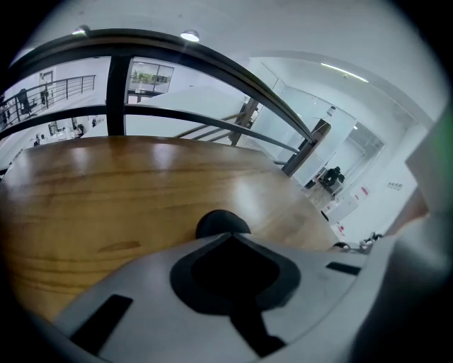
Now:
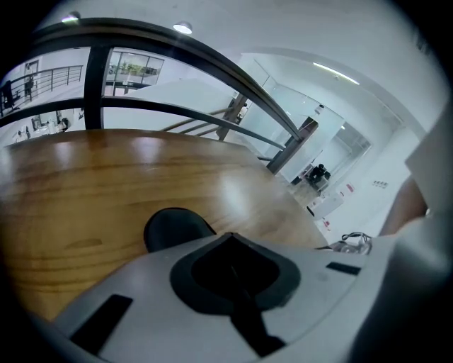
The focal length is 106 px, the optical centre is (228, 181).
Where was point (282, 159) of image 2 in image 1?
[296, 162]
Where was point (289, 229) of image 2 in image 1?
[307, 232]
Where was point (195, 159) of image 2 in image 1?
[218, 165]
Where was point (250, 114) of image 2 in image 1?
[261, 118]
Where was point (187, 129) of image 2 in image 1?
[200, 135]
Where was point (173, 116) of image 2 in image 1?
[187, 123]
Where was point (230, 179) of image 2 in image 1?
[252, 184]
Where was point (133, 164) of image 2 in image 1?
[163, 170]
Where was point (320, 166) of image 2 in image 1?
[337, 168]
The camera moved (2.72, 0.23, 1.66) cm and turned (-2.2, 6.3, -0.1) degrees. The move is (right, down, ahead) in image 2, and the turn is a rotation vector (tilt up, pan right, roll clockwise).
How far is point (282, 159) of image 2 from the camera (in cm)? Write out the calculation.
Match in image 1: (296, 162)
Lens distortion: too large to triangulate
Depth ~ 122.0 cm
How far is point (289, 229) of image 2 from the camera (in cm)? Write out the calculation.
Match in image 1: (307, 232)
Lens distortion: too large to triangulate
Depth ~ 24.6 cm
